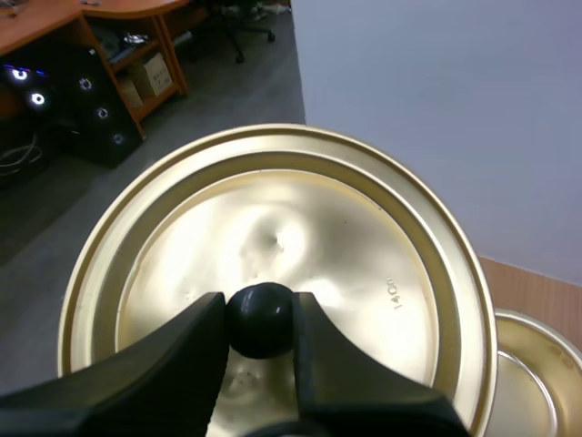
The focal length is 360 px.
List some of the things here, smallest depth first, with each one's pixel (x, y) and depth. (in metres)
1. wooden desk: [557, 304], 0.470 m
2. black computer tower: [69, 85], 1.717 m
3. cardboard box: [133, 99], 2.144 m
4. cardboard box: [150, 77], 2.181 m
5. black office chair: [217, 20], 3.041 m

